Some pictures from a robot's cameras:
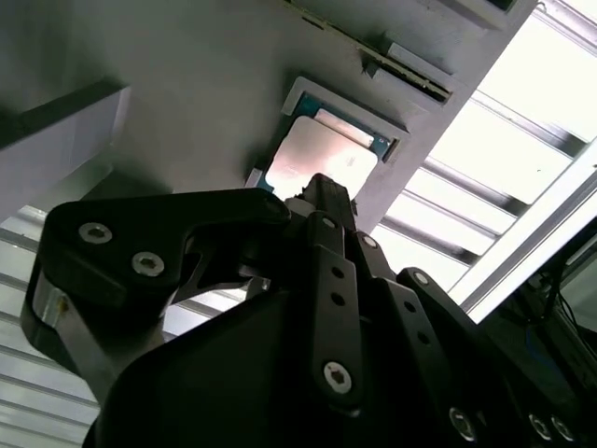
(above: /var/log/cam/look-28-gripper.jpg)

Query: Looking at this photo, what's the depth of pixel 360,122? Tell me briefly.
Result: 16.6 cm from the camera.
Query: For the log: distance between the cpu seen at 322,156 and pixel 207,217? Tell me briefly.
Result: ~8.7 cm
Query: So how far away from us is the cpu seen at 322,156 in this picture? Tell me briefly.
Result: About 17.0 cm.
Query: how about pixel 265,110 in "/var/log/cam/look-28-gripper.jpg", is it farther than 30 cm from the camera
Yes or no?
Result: no
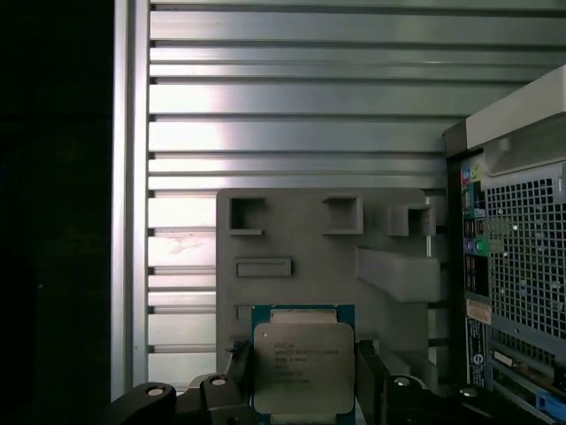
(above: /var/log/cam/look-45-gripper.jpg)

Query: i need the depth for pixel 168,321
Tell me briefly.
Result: Roughly 35.9 cm from the viewpoint.
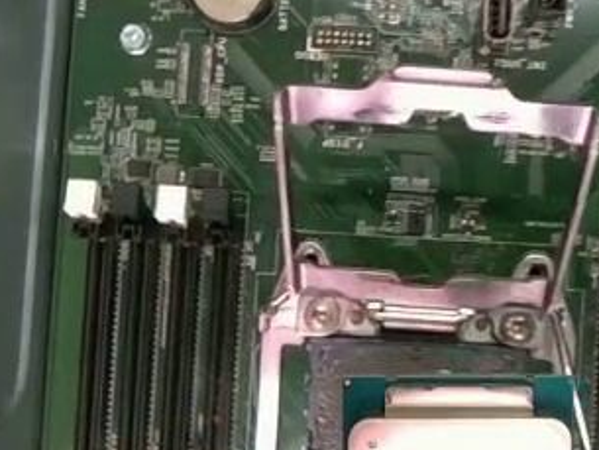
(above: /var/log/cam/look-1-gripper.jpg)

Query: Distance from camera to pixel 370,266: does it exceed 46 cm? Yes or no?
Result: no
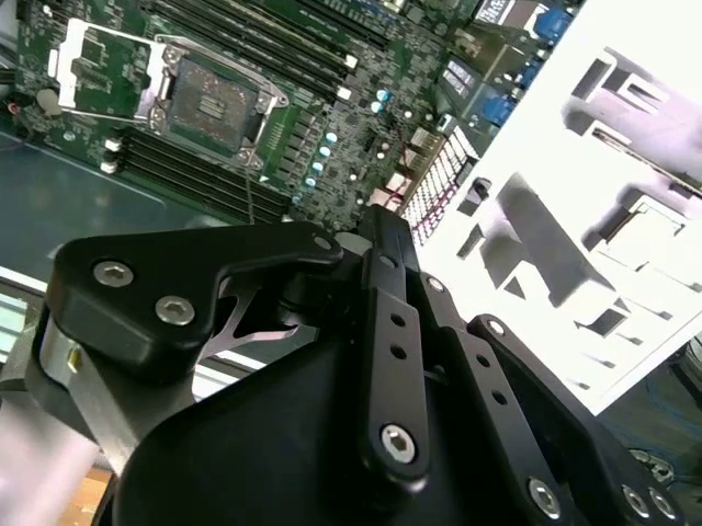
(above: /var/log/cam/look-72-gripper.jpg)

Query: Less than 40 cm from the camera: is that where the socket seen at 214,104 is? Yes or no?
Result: yes
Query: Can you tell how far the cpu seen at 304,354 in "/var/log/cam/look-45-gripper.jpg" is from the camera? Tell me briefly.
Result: Roughly 14.7 cm.
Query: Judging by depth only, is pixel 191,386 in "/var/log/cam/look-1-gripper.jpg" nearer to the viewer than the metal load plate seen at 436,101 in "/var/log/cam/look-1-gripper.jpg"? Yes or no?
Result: no
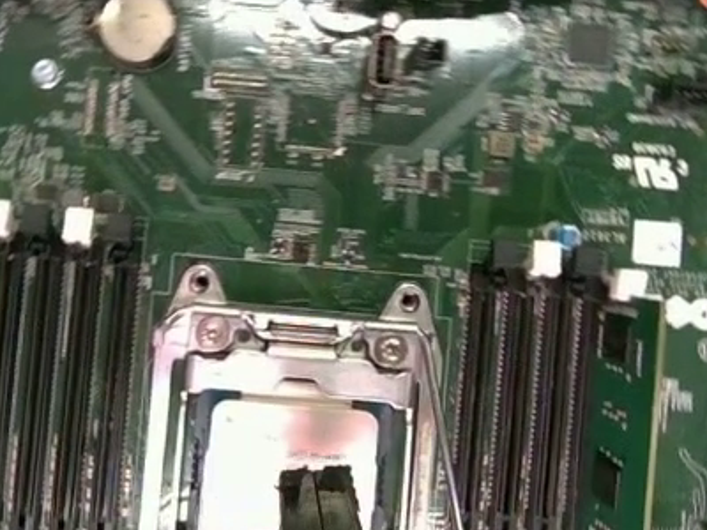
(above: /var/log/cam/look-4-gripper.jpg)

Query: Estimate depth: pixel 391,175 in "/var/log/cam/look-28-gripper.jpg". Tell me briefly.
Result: 18.9 cm.
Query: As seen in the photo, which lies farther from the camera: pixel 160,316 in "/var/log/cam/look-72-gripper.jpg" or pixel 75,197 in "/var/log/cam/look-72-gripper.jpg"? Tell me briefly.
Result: Pixel 75,197 in "/var/log/cam/look-72-gripper.jpg" is farther.
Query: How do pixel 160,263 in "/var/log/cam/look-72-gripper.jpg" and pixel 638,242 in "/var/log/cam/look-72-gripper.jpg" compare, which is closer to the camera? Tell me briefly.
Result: It looks like pixel 160,263 in "/var/log/cam/look-72-gripper.jpg" is nearer.
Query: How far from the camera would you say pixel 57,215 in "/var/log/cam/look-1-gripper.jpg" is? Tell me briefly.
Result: I'd say 20.2 cm.
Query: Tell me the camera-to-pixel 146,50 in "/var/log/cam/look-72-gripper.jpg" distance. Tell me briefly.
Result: Roughly 31.4 cm from the viewpoint.
